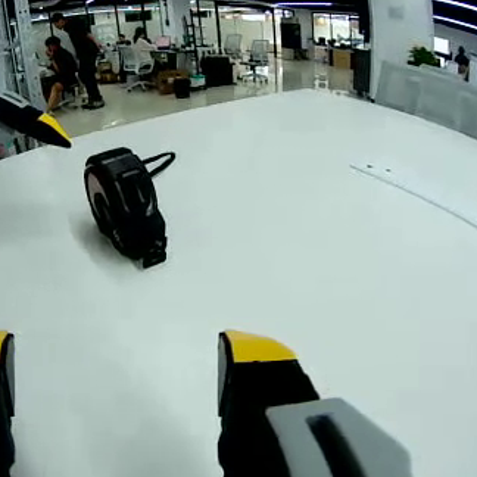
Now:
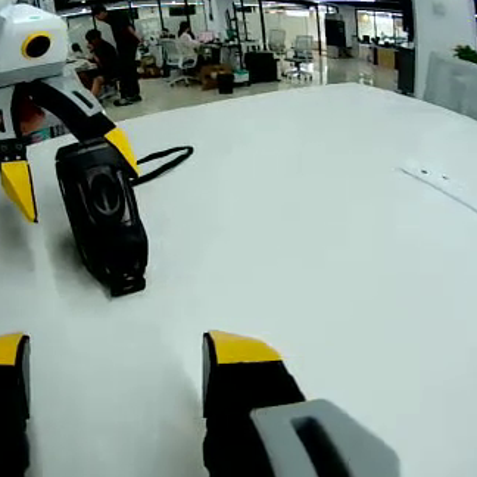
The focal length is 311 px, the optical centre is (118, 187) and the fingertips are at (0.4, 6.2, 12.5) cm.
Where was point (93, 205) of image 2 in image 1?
[128, 198]
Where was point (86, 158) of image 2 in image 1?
[119, 164]
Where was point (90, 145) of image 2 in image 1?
[120, 153]
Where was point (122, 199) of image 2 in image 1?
[149, 193]
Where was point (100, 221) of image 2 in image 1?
[134, 210]
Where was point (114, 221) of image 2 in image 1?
[142, 210]
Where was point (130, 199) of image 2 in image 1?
[153, 194]
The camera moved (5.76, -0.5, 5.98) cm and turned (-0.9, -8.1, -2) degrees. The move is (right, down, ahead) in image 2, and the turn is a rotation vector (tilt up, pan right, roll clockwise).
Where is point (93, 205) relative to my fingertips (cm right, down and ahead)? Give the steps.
Same point in image 1: (128, 198)
Lens distortion: small
Without the rotation = (128, 198) rotated by (0.9, 8.1, 2) degrees = (172, 194)
Disparity in x = 172 − 93 = 79 px
Pixels from centre = 172 − 118 = 54 px
Depth = (focal length × move right − pixels from centre × move ahead) ÷ disparity = (311 × 5.76 − 54 × 5.98) ÷ 79 = (1791.36 − 322.92) ÷ 79 = 1468.44 ÷ 79 = 18.6 cm
Right of the camera = (x − centre x) × depth ÷ focal length = (93 − 118) × 18.6 ÷ 311 = -1.5 cm
Down from the camera = (y − centre y) × depth ÷ focal length = (205 − 187) × 18.6 ÷ 311 = 1.1 cm
Offset = (right, down, depth) − fingertips = (-1.5, 1.1, 18.6) − (0.4, 6.2, 12.5) = (-1.9, -5.1, 6.1) cm
Between the fingers? no
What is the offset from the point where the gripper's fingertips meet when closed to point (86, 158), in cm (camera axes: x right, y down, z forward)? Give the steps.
Same point in image 1: (119, 164)
Lens distortion: small
Without the rotation = (119, 164) rotated by (0.9, 8.1, 2) degrees = (164, 160)
Disparity in x = 164 − 86 = 78 px
Pixels from centre = 164 − 118 = 46 px
Depth = (focal length × move right − pixels from centre × move ahead) ÷ disparity = (311 × 5.76 − 46 × 5.98) ÷ 78 = (1791.36 − 275.08) ÷ 78 = 1516.28 ÷ 78 = 19.4 cm
Right of the camera = (x − centre x) × depth ÷ focal length = (86 − 118) × 19.4 ÷ 311 = -2.0 cm
Down from the camera = (y − centre y) × depth ÷ focal length = (158 − 187) × 19.4 ÷ 311 = -1.8 cm
Offset = (right, down, depth) − fingertips = (-2.0, -1.8, 19.4) − (0.4, 6.2, 12.5) = (-2.4, -8.0, 6.9) cm
Between the fingers? no
